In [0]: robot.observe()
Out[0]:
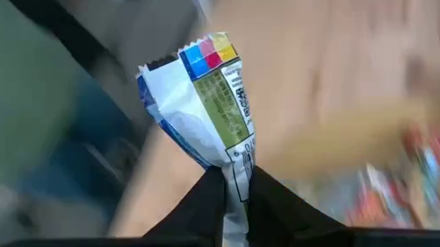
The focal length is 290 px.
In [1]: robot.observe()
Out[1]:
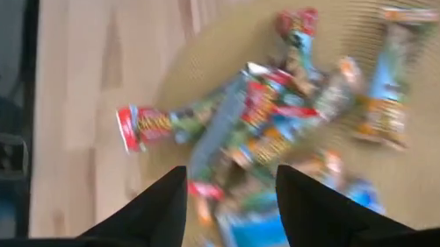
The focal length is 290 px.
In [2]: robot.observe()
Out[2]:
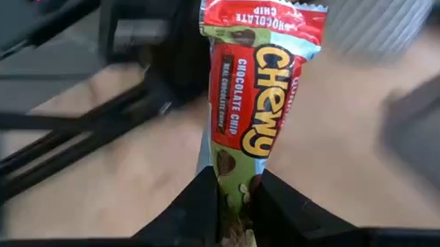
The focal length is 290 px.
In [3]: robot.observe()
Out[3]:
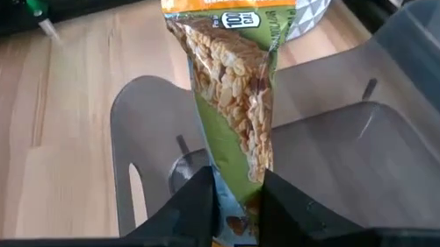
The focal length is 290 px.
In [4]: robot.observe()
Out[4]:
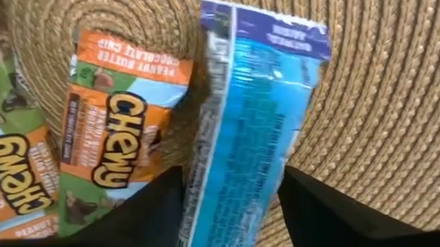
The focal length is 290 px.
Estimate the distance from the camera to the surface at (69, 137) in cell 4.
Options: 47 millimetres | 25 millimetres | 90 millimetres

90 millimetres

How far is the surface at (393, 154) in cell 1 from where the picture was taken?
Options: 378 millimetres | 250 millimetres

250 millimetres

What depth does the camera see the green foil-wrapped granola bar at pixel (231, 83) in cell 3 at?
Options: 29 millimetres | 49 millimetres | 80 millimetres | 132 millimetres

80 millimetres

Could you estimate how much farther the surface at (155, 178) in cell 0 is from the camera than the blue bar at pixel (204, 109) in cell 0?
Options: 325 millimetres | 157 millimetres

325 millimetres

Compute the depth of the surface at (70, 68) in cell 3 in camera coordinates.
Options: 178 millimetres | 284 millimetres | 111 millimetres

284 millimetres

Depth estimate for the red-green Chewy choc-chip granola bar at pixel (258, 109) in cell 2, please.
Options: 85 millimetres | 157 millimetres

85 millimetres

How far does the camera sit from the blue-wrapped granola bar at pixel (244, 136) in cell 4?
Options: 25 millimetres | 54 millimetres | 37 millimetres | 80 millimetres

80 millimetres

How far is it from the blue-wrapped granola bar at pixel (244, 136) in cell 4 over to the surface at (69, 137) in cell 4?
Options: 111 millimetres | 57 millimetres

57 millimetres

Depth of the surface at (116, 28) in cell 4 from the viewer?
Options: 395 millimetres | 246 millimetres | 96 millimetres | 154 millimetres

96 millimetres

